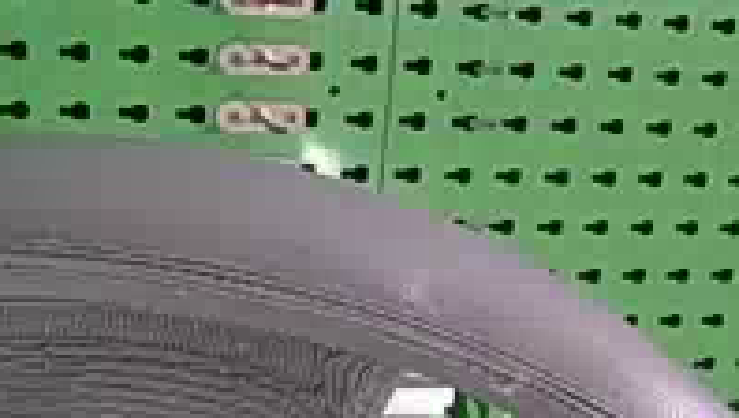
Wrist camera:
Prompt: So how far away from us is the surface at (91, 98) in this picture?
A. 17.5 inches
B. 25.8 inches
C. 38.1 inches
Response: B. 25.8 inches

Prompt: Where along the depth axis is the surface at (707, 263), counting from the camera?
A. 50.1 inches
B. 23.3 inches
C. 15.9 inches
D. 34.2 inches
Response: D. 34.2 inches

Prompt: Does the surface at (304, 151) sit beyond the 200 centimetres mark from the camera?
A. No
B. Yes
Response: A. No

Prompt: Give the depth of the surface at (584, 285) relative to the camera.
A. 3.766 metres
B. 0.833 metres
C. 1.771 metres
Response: B. 0.833 metres

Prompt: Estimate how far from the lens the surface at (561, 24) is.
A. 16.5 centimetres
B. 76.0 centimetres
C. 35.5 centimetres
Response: B. 76.0 centimetres

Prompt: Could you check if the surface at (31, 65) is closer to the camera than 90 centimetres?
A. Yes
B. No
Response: A. Yes

